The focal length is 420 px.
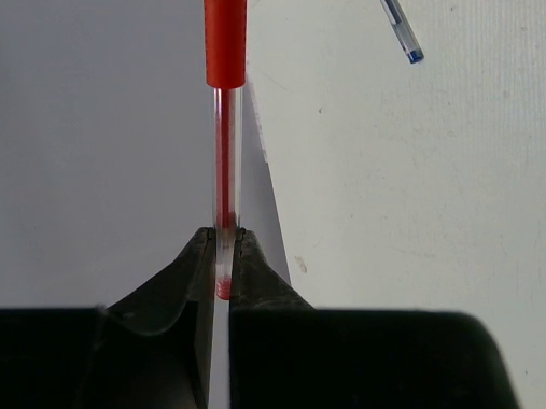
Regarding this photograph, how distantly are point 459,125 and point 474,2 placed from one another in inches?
3.32

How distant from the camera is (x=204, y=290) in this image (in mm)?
93

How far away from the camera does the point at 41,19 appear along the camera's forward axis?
506 millimetres

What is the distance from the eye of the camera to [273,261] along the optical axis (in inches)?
28.34

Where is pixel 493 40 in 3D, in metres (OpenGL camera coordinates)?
(0.142, 0.106, -0.277)

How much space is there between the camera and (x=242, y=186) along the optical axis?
673 mm

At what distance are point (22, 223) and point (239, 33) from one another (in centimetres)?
55.6

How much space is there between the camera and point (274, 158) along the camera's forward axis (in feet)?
2.061

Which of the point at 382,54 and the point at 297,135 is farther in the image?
the point at 297,135

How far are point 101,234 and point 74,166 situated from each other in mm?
104

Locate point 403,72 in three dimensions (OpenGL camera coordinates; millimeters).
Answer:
(108, 109, -354)

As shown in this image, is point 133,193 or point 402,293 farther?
point 133,193

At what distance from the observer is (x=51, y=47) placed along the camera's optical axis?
517mm

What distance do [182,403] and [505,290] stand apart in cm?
32.9

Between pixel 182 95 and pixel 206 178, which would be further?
pixel 206 178

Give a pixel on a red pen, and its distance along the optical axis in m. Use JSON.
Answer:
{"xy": [225, 26], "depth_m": 0.098}

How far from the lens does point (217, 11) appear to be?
0.314ft

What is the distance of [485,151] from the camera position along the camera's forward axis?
0.309 meters
